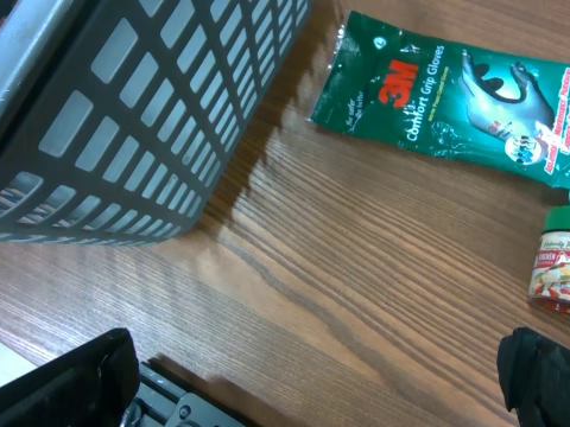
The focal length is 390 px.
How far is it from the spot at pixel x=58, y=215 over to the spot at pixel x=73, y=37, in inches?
3.7 in
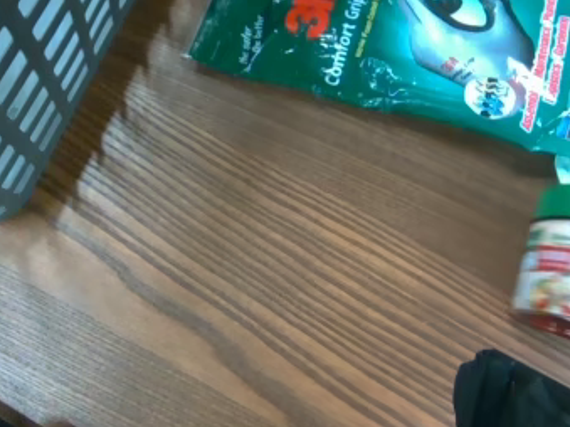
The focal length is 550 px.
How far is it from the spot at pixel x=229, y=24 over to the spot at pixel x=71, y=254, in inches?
7.9 in
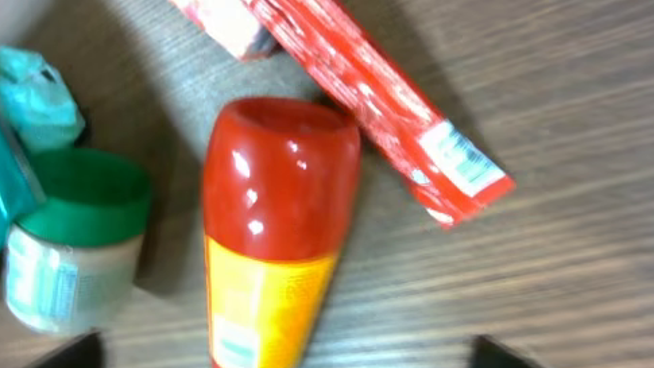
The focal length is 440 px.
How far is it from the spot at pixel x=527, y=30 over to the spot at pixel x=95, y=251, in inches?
8.1 in
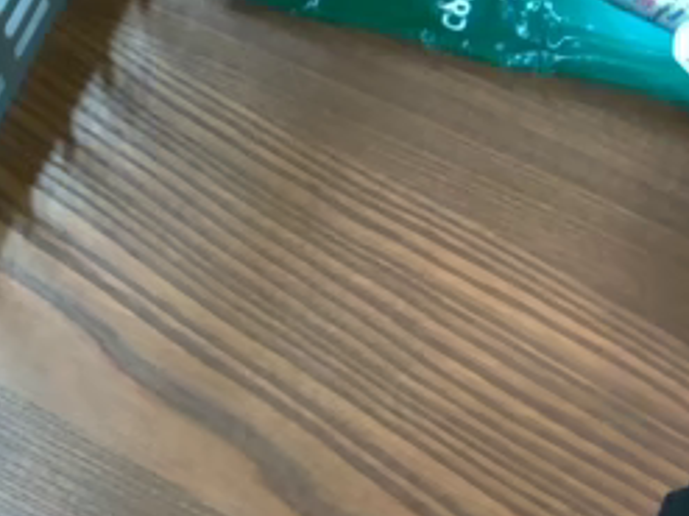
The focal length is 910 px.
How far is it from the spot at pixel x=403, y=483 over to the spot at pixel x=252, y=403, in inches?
2.7 in
